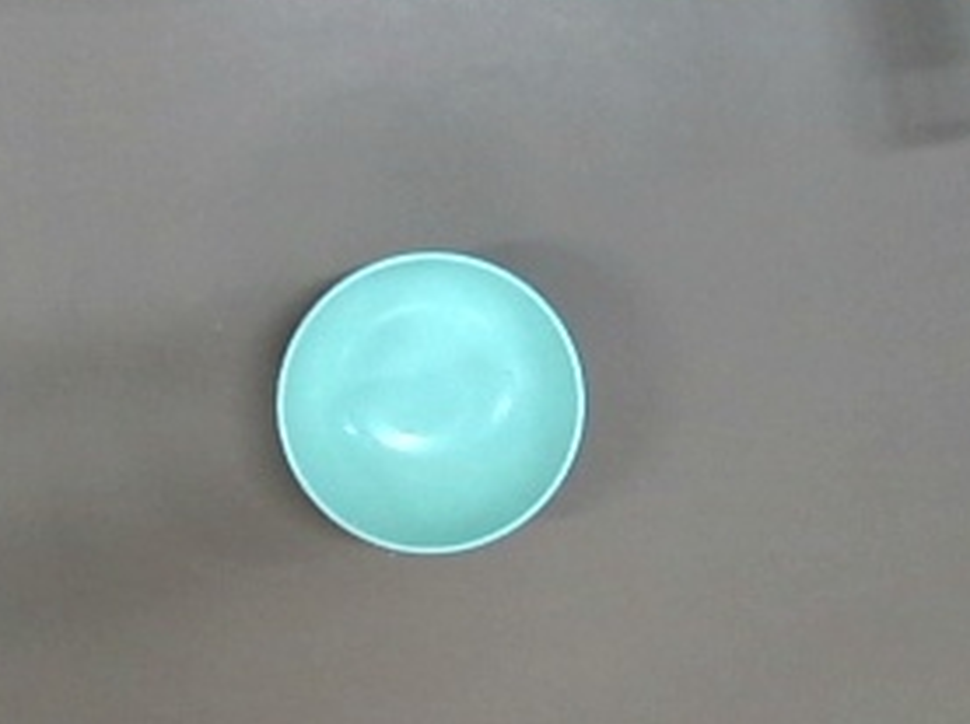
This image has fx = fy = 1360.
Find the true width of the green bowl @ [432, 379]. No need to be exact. approximately 5 in
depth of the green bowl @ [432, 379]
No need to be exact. approximately 25 in
